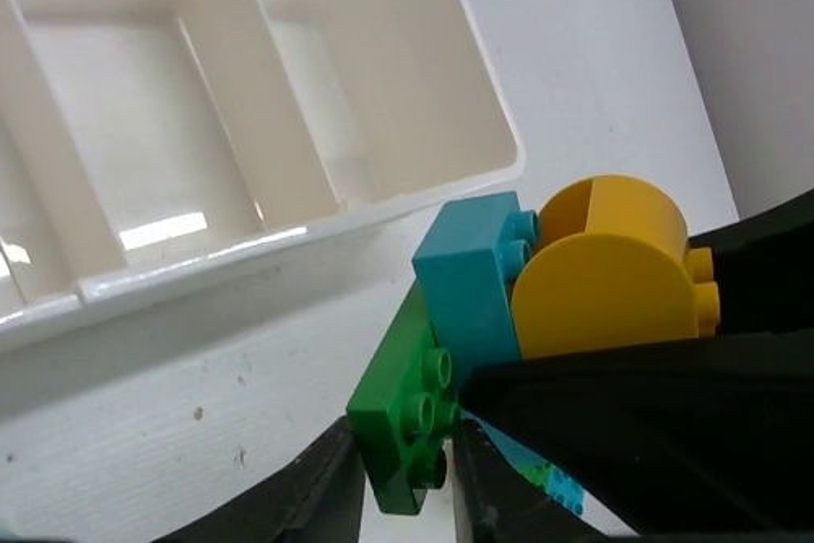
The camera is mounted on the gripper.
If this image were displayed mirrored, would the part of the white tray located at (140, 125) show up on the left or right half? right
Scanning this image right to left, as in Arabic, would you reach the white tray located at (140, 125) before or after the centre? after
